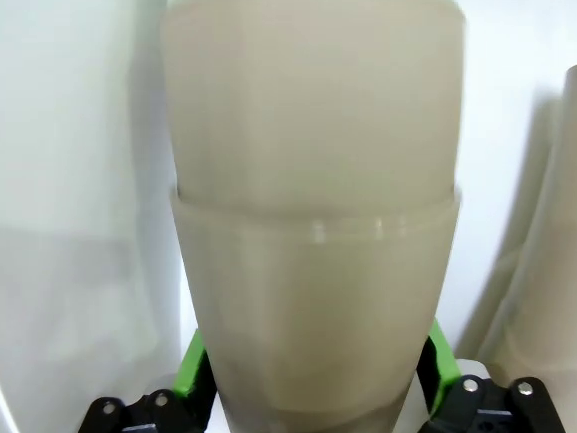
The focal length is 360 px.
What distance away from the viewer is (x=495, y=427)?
0.081 metres

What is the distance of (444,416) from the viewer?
77 mm

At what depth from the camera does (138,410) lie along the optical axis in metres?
0.088

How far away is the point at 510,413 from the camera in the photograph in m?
0.078
